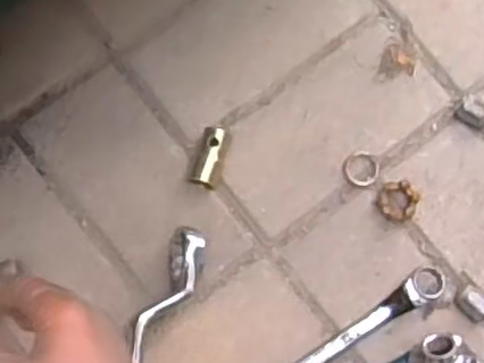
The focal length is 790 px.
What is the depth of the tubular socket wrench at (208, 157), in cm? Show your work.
Edge pixels: (216, 126), (201, 185)
Physical span parallel to the image plane: about 4.8 cm
Apparent span = sqrt((216 - 201)^2 + (185 - 126)^2) = 61 px
Distance = focal length * physical span / apparent span = 790 * 4.8 / 61 = 62.2 cm
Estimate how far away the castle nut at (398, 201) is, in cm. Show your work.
Edge pixels: (375, 201), (419, 201)
Physical span parallel to the image plane: about 3.5 cm
Apparent span = 419 - 375 = 44 px
Distance = focal length * physical span / apparent span = 790 * 3.5 / 44 = 62.8 cm
